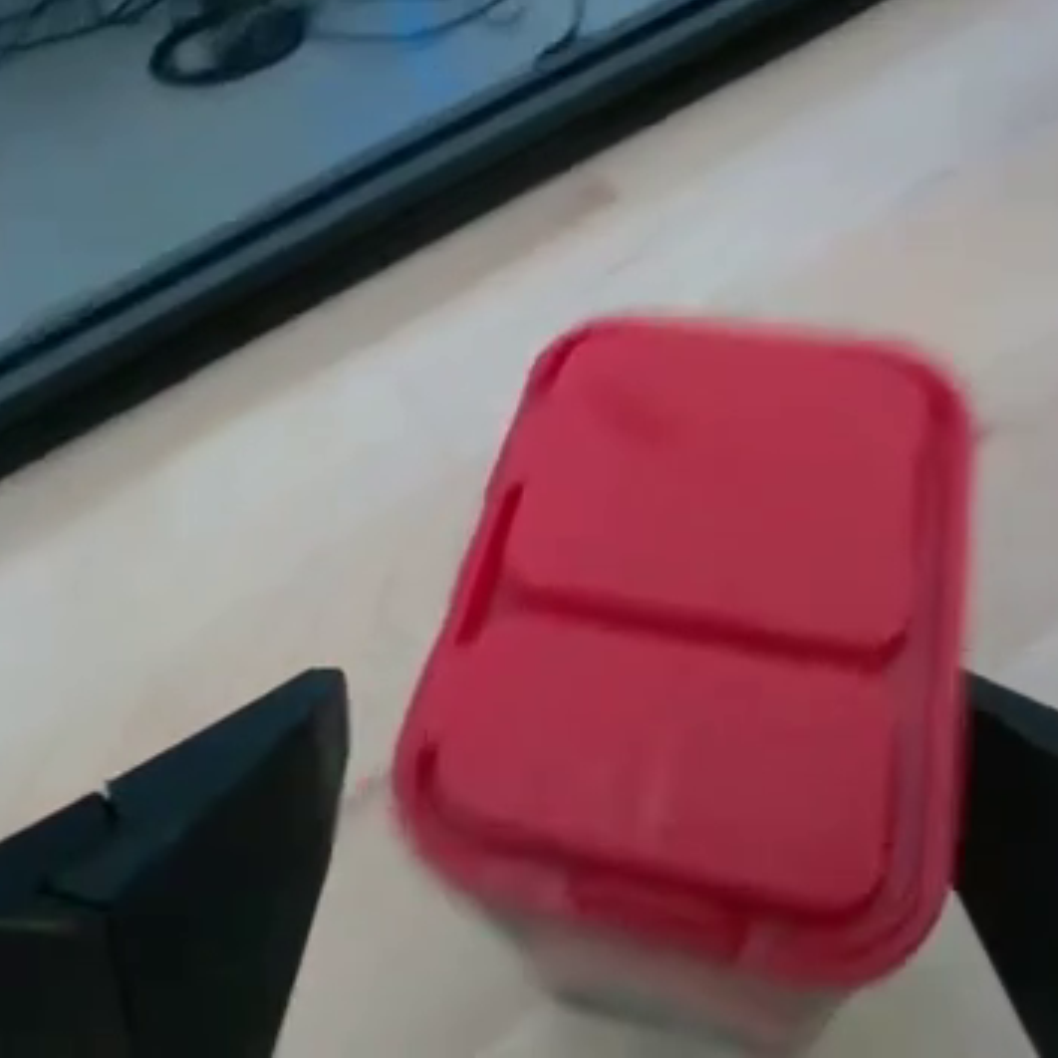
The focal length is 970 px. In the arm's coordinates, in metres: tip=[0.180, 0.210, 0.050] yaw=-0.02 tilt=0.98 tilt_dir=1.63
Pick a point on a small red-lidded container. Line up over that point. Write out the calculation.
Small red-lidded container: pixel (688, 629)
Going straight down, the gripper lands at: (620, 699)
Error right in the picture: about 0.007 m
Error up in the picture: about -0.004 m
Picture right, in the arm's axes = (cos(yaw), sin(yaw)) = (cos(-0.02), sin(-0.02)) = (1.000, -0.020)
Picture up, in the arm's axes = (-sin(yaw), cos(yaw)) = (0.020, 1.000)
Move = error right * picture right + error up * picture up = 0.007 * (1.000, -0.020) + (-0.004) * (0.020, 1.000) = (0.007, -0.004) m
Goal = tip + move = (0.180, 0.210) + (0.007, -0.004) = (0.187, 0.206) m
Length of the move = sqrt(0.007^2 + (-0.004)^2) = 0.008 m
Already lined up (within 0.02 m)? 0.008 < 0.02, so yes
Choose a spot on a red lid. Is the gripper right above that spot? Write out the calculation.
Red lid: pixel (927, 670)
Going straight down, the gripper lands at: (620, 699)
Error right in the picture: about 0.027 m
Error up in the picture: about -0.009 m (as if seen from straight overhead; perspective puts the point's pixel above the landing spot)
Picture right, in the arm's axes = (cos(yaw), sin(yaw)) = (cos(-0.02), sin(-0.02)) = (1.000, -0.020)
Picture up, in the arm's axes = (-sin(yaw), cos(yaw)) = (0.020, 1.000)
Move = error right * picture right + error up * picture up = 0.027 * (1.000, -0.020) + (-0.009) * (0.020, 1.000) = (0.027, -0.010) m
Goal = tip + move = (0.180, 0.210) + (0.027, -0.010) = (0.207, 0.200) m
Length of the move = sqrt(0.027^2 + (-0.010)^2) = 0.029 m
Lined up (within 0.02 m)? 0.029 >= 0.02, so no
